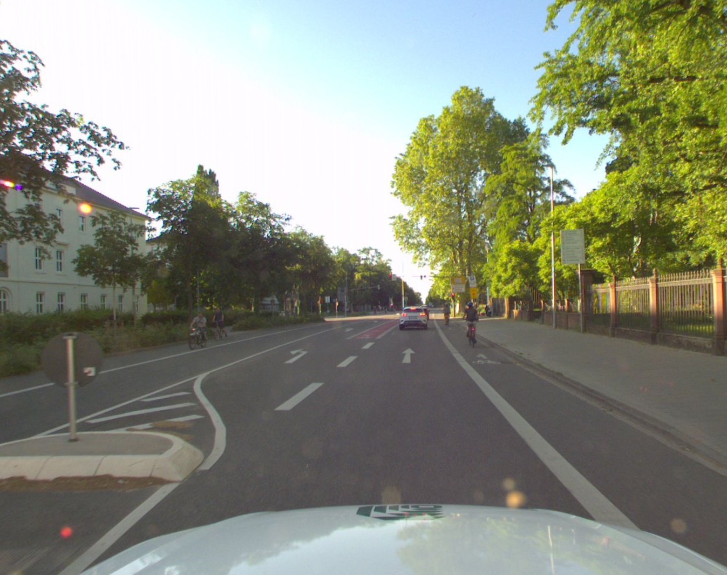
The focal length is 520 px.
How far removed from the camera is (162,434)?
589 centimetres

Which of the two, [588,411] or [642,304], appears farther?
[642,304]

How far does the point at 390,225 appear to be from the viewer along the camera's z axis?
71.0 m

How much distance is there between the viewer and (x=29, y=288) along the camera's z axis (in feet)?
156

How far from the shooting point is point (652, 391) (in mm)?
8214

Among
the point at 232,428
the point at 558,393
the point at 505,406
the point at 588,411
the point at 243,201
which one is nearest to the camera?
the point at 232,428

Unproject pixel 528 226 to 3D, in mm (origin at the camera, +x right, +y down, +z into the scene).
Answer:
(15682, -5686, 48656)

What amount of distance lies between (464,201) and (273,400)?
188 ft

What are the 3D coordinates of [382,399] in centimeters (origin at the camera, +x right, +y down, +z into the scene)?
(36, 187, 880)

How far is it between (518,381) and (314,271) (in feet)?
168

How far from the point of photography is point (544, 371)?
38.8 ft

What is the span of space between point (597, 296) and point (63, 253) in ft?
161

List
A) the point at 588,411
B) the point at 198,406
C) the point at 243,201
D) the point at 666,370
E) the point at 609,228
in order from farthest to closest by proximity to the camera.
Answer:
the point at 243,201 → the point at 609,228 → the point at 666,370 → the point at 198,406 → the point at 588,411

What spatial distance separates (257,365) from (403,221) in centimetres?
5704

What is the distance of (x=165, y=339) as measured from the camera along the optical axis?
2686 cm

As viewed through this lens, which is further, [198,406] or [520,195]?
[520,195]

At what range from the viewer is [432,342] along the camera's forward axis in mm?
22201

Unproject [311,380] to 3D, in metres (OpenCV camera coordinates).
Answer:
(-1.10, 1.98, 11.34)

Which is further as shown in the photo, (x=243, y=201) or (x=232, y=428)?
(x=243, y=201)

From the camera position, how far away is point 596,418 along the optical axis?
6.98 meters

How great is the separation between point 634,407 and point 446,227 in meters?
55.0

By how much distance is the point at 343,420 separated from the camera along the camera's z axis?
281 inches

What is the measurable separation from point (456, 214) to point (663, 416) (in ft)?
196
